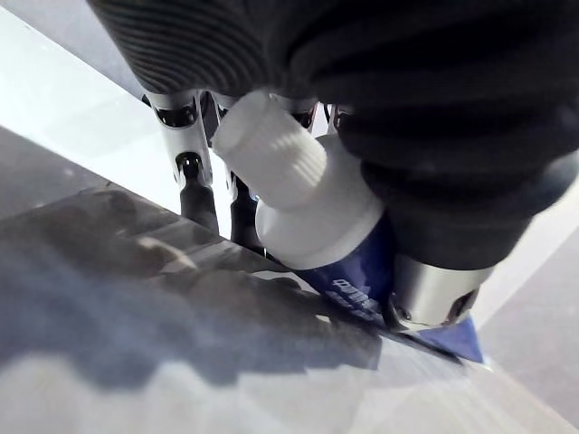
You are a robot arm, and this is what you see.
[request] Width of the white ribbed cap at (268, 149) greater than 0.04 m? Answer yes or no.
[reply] No.
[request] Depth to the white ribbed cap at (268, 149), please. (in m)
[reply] Somewhere near 0.062 m.
